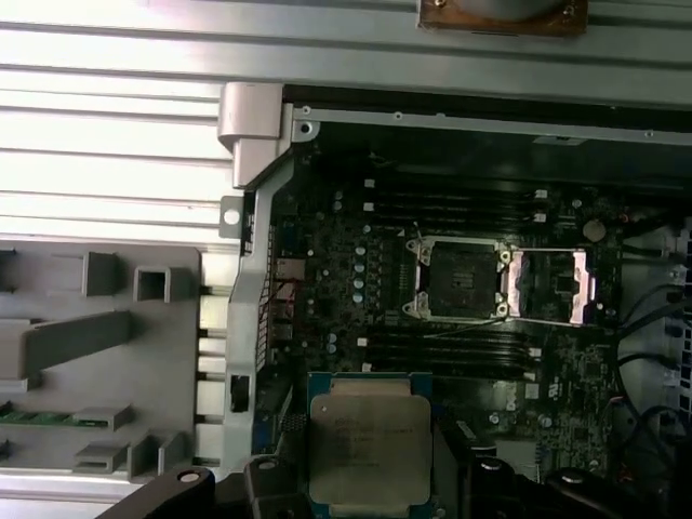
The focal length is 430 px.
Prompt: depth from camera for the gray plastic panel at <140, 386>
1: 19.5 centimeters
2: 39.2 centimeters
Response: 2

